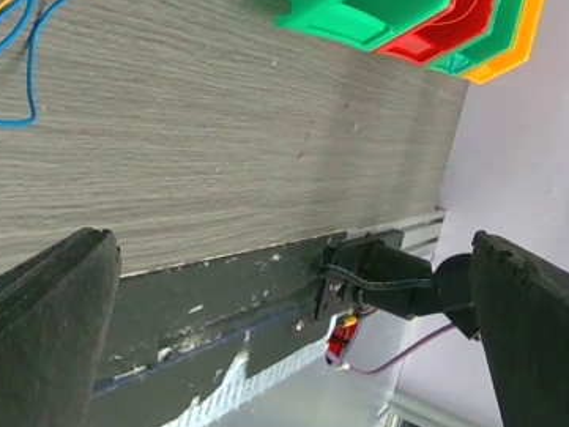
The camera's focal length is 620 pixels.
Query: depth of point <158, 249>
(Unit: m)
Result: Point <158, 249> has a depth from the camera of 0.340 m.
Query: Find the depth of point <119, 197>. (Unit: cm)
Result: From the lens, point <119, 197> is about 30.0 cm away.
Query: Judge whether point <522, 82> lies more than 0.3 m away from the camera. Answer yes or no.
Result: Yes.
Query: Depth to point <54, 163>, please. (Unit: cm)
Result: The z-distance from the camera to point <54, 163> is 25.9 cm.
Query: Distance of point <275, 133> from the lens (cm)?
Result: Measured from the camera, point <275, 133> is 40.9 cm away.
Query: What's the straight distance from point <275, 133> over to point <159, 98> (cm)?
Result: The 3D distance between point <275, 133> and point <159, 98> comes to 12.0 cm.
